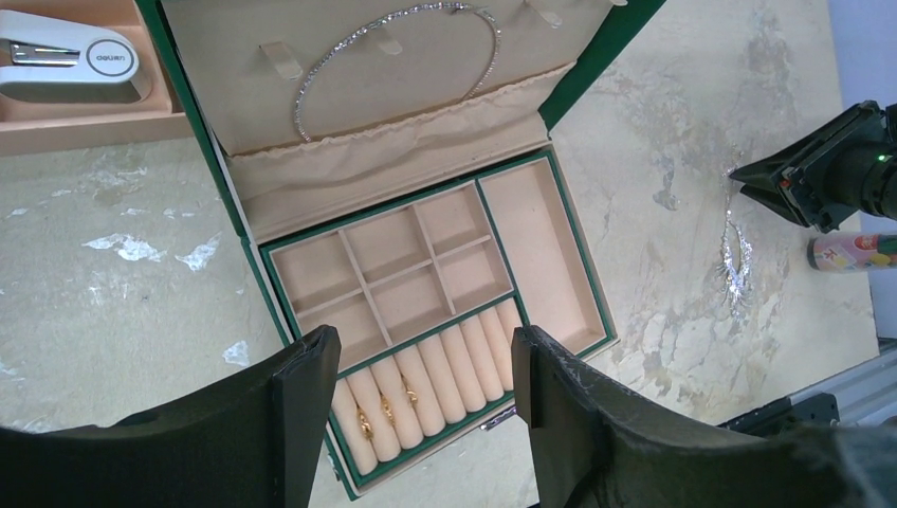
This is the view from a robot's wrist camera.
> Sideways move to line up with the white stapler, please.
left by 194 mm
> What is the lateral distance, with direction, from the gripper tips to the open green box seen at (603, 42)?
right by 95 mm
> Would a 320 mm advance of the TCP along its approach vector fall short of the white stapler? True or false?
false
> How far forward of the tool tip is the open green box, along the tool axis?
191 mm
